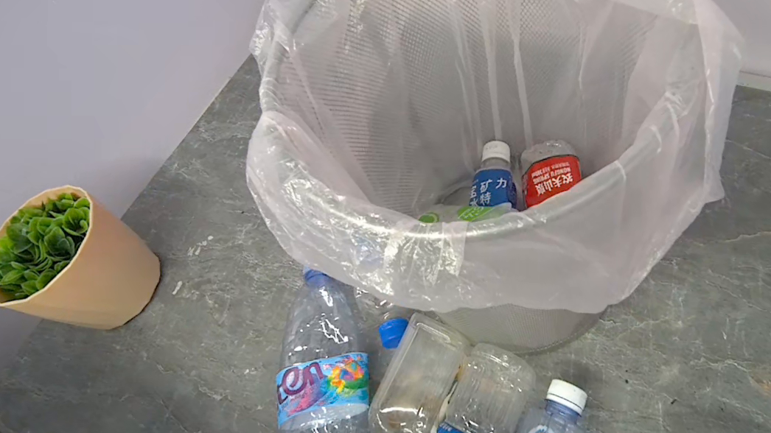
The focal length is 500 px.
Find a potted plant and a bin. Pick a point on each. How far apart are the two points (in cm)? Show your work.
Potted plant: at (67, 264), depth ~ 53.3 cm
Bin: at (519, 19), depth ~ 41.0 cm
Offset across the image ~ 50.9 cm
Depth offset = 53.3 - 41.0 = 12.3 cm
Distance = sqrt(offset across the image**2 + depth offset**2) = sqrt(50.9**2 + 12.3**2) = 52.4 cm
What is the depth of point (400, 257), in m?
0.242
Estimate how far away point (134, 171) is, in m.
0.741
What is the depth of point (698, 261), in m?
0.488
